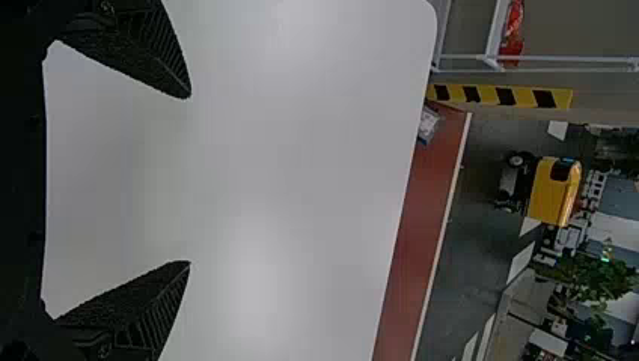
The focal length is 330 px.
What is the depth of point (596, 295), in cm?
670.5
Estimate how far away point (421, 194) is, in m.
2.483
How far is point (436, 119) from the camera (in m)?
2.009
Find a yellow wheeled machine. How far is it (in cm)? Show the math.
Position in the image: (540, 182)
Edges: (531, 218), (546, 156)
Apparent size = √((546 − 531)² + (218 − 156)²) = 64 px
True size ≈ 74.6 cm
Distance from the camera = focal length × true size / apparent size = 330 × 74.6 / 64 = 384.7 cm
